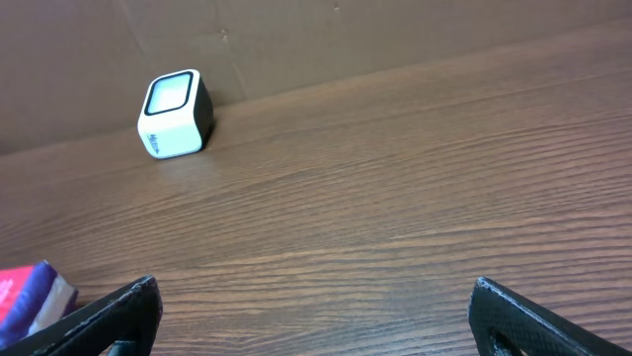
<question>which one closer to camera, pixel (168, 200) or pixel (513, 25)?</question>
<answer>pixel (168, 200)</answer>
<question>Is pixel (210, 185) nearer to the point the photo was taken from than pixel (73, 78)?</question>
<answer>Yep.</answer>
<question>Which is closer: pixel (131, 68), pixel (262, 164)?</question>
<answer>pixel (262, 164)</answer>
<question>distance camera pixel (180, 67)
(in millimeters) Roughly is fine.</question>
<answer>574</answer>
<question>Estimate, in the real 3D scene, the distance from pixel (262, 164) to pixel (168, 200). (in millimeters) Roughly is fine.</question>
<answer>125</answer>
